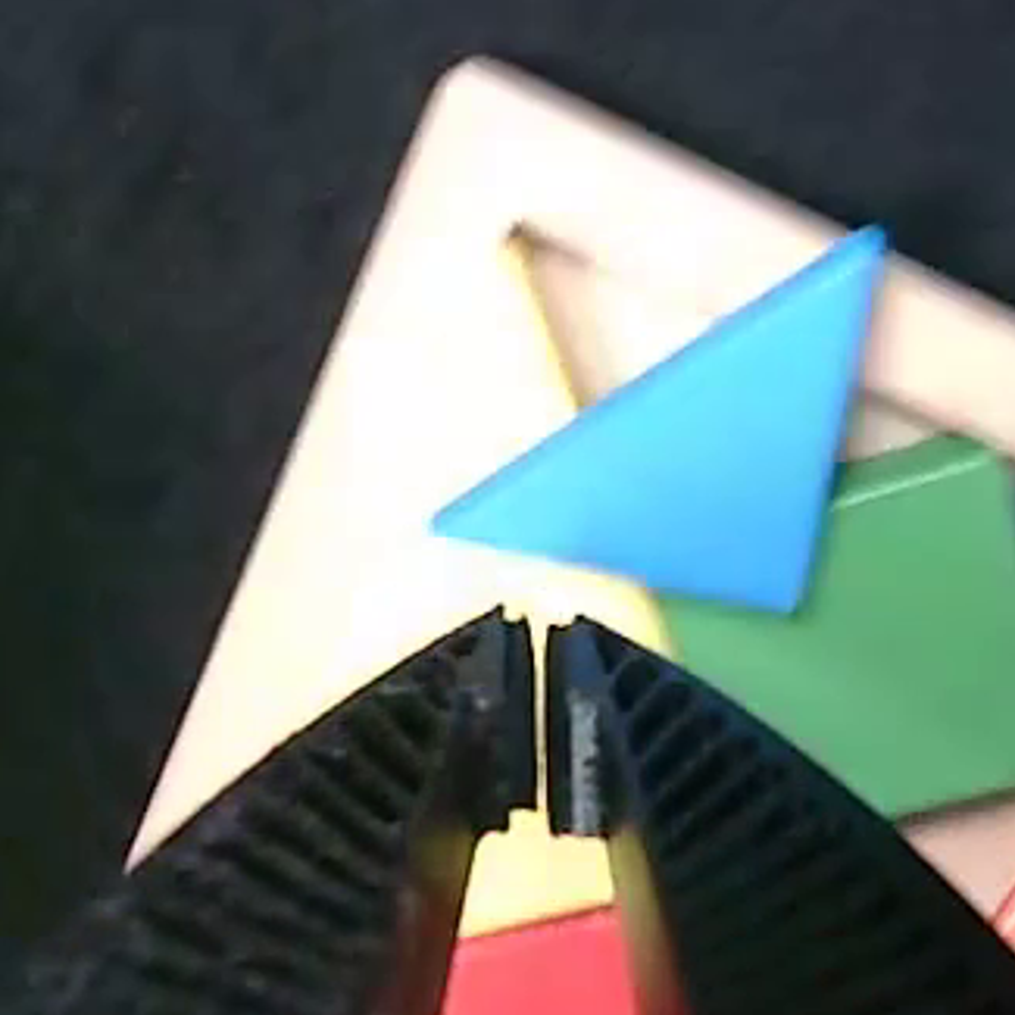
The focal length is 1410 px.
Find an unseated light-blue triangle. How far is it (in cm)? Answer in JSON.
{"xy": [691, 451], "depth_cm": 13.6}
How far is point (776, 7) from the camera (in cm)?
13.3
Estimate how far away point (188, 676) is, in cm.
16.1
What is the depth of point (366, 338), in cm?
14.4
